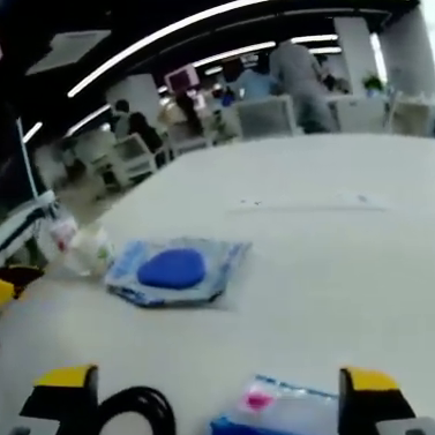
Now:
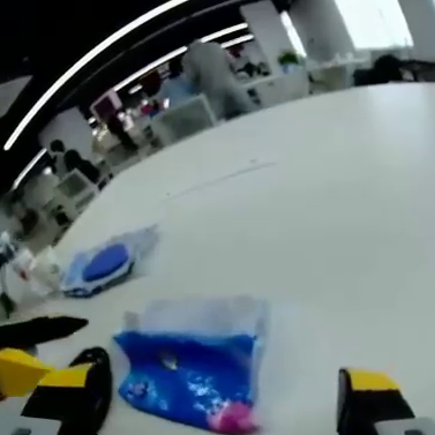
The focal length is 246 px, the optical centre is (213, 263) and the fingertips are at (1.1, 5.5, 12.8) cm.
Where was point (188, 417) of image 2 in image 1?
out of view
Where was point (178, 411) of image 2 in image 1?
out of view
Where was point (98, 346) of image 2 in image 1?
[159, 390]
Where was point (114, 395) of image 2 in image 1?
out of view
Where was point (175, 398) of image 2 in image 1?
out of view
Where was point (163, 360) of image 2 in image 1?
out of view
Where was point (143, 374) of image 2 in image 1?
out of view
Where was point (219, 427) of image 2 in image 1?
out of view
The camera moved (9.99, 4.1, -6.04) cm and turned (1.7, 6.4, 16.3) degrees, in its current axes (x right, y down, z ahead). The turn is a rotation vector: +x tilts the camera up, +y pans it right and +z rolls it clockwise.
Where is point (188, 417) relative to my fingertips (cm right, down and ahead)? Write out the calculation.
Match in image 1: out of view, so can't triangulate
Estimated depth ≈ 15.7 cm
Right of the camera ≈ -1.9 cm
Down from the camera ≈ 11.5 cm
Offset = (right, down, depth) − fingertips = (-1.9, 11.5, 15.7) − (1.1, 5.5, 12.8) = (-3.0, 6.0, 2.9) cm
If I closed now, would that point be between the fingertips? no
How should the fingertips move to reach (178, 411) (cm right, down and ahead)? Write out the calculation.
Match in image 1: out of view, so can't triangulate
Estimated depth ≈ 16.3 cm
Right of the camera ≈ -2.7 cm
Down from the camera ≈ 11.4 cm
Offset = (right, down, depth) − fingertips = (-2.7, 11.4, 16.3) − (1.1, 5.5, 12.8) = (-3.8, 5.9, 3.5) cm
If I closed now, would that point be between the fingertips? no
